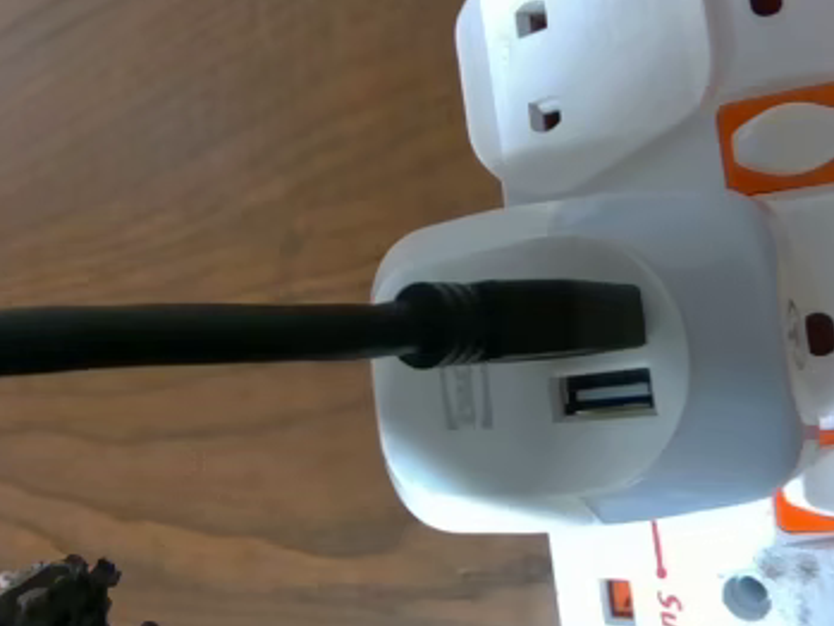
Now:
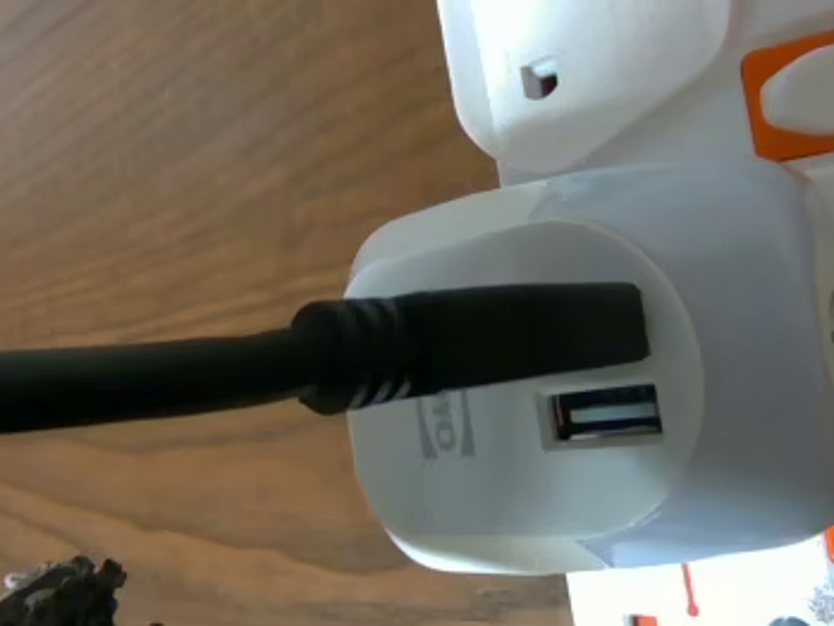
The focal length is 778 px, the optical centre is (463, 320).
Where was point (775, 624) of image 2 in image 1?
[730, 582]
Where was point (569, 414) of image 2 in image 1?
[575, 393]
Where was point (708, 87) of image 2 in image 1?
[687, 131]
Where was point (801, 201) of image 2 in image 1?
[766, 228]
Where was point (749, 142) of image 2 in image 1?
[721, 178]
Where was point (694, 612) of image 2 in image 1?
[662, 574]
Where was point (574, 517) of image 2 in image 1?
[575, 477]
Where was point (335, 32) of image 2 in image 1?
[344, 58]
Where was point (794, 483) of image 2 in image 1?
[756, 453]
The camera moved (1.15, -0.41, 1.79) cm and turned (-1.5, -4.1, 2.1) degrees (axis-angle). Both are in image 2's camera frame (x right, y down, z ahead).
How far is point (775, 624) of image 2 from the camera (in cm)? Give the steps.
Match in image 1: (730, 582)
Lens distortion: small
Without the rotation = (730, 582) rotated by (1.5, 4.1, -2.1) degrees = (801, 555)
Parallax in y = 555 - 624 = -69 px
Pixels from centre = 555 - 320 = 235 px
Depth = (focal length * move down - pixels from centre * move ahead) / parallax = (778 * (-0.41) - 235 * 1.79) / (-69) = (-318.98 - 420.65) / (-69) = -739.63 / (-69) = 10.7 cm
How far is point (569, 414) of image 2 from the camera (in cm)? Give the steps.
Match in image 1: (575, 393)
Lens distortion: small
Without the rotation = (575, 393) rotated by (1.5, 4.1, -2.1) degrees = (634, 368)
Parallax in x = 634 - 569 = 65 px
Pixels from centre = 634 - 463 = 171 px
Depth = (focal length * move right - pixels from centre * move ahead) / parallax = (778 * 1.15 - 171 * 1.79) / 65 = (894.7 - 306.09) / 65 = 588.61 / 65 = 9.1 cm
